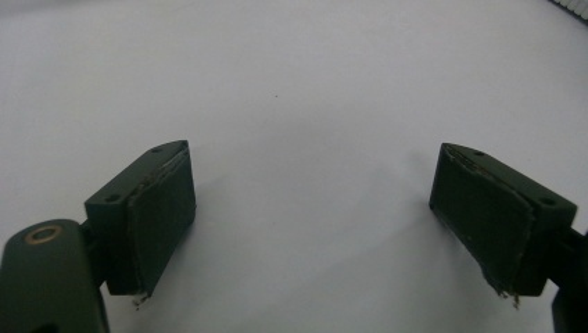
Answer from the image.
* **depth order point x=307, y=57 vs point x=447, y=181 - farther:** point x=307, y=57
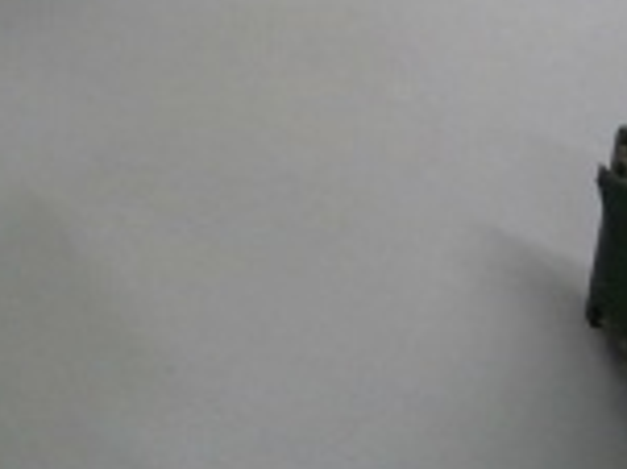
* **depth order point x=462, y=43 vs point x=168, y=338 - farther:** point x=462, y=43
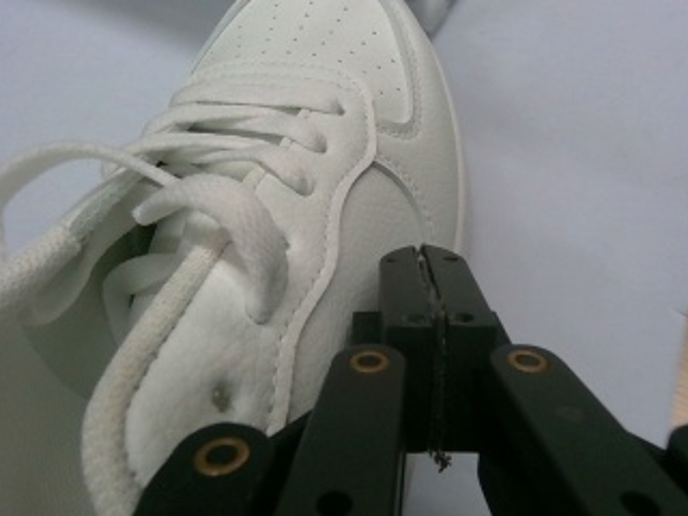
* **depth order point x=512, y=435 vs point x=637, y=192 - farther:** point x=637, y=192
